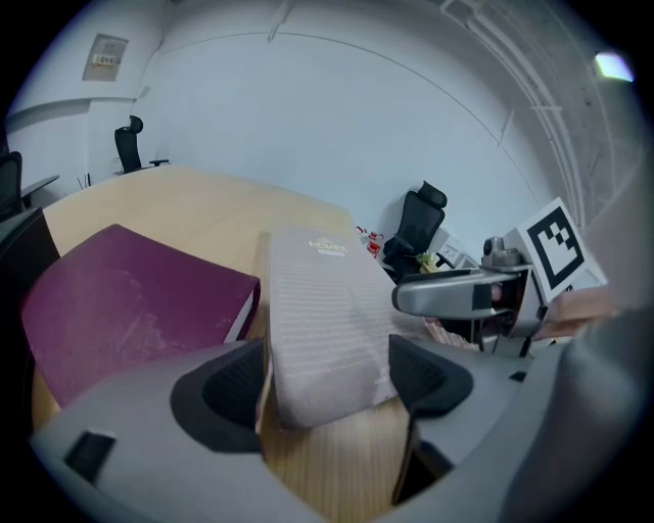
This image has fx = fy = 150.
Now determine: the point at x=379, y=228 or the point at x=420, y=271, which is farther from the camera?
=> the point at x=379, y=228
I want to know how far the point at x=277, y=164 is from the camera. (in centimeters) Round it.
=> 123 cm
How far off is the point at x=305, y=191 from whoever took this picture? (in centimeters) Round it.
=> 137 cm
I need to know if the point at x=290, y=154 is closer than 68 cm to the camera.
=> no
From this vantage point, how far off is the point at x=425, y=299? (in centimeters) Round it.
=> 11 cm
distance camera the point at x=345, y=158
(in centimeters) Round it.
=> 120 cm
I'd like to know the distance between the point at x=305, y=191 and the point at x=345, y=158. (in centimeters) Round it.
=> 48 cm
